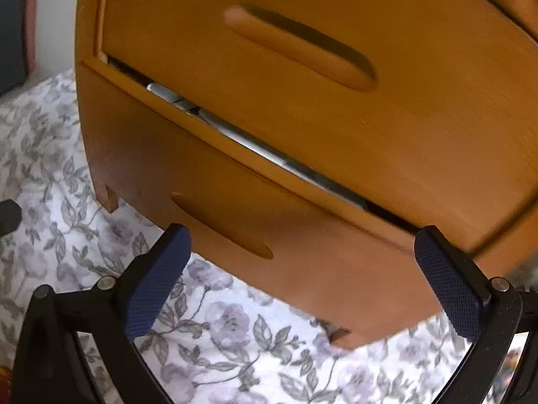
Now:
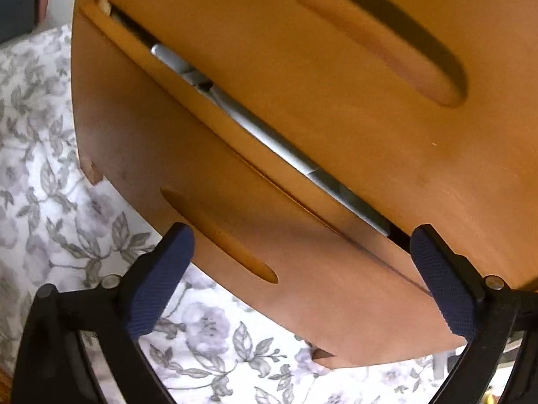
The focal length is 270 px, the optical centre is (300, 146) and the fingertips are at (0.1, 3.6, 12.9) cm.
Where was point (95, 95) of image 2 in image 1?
[104, 131]
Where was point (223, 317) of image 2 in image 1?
[242, 312]
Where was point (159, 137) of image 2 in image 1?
[163, 155]
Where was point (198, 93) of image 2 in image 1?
[189, 116]
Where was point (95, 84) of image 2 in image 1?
[103, 121]
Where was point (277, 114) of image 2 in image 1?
[250, 122]
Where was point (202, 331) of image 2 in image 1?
[224, 327]
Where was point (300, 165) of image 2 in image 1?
[275, 159]
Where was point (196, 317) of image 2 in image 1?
[218, 315]
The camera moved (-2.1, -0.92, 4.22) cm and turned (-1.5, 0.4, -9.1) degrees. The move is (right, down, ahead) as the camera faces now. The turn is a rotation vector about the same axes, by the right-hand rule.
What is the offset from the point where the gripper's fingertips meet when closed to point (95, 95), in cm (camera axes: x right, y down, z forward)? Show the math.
In image 1: (104, 131)
Lens distortion: too large to triangulate
Estimated depth ≈ 16.1 cm
Right of the camera ≈ -15.8 cm
Down from the camera ≈ -3.9 cm
Offset = (right, down, depth) - fingertips = (-15.8, -3.9, 16.1) - (0.1, 3.6, 12.9) = (-15.9, -7.5, 3.2) cm
Between the fingers? no
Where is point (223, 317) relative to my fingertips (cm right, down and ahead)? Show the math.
In image 1: (242, 312)
Lens distortion: too large to triangulate
Estimated depth ≈ 28.7 cm
Right of the camera ≈ -9.9 cm
Down from the camera ≈ 22.0 cm
Offset = (right, down, depth) - fingertips = (-9.9, 22.0, 28.7) - (0.1, 3.6, 12.9) = (-10.0, 18.4, 15.8) cm
Between the fingers? no
